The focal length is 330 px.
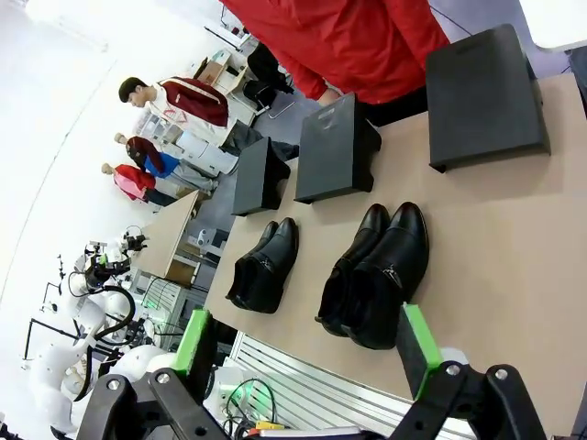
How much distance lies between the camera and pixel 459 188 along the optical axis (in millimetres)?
548

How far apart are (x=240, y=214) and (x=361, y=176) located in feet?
1.899

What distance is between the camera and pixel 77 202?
4.186m

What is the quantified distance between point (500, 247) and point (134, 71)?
19.268ft

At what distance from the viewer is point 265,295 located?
0.814 metres

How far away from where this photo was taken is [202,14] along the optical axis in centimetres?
440.6

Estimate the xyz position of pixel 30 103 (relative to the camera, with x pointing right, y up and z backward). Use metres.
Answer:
(-4.082, 1.911, -3.728)

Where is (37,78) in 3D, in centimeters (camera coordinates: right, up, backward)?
(-410.4, 236.4, -377.6)

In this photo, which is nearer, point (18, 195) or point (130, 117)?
point (18, 195)

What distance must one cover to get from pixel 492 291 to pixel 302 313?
1.438ft

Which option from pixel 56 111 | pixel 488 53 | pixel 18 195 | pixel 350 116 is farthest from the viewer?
pixel 56 111

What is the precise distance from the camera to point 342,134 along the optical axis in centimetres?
75.7

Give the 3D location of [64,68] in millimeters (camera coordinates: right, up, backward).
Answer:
(-3765, 2594, -4083)

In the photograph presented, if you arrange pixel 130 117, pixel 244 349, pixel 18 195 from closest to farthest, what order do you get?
1. pixel 244 349
2. pixel 18 195
3. pixel 130 117

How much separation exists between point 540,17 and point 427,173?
19.21 inches

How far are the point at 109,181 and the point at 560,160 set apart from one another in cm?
534.9

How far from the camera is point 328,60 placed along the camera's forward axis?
81.8 cm

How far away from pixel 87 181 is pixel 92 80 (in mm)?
1750

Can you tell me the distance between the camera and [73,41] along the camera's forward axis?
13.541ft

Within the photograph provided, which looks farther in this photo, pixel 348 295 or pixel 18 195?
pixel 18 195

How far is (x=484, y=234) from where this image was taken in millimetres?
472

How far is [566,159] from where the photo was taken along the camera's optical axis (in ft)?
1.263
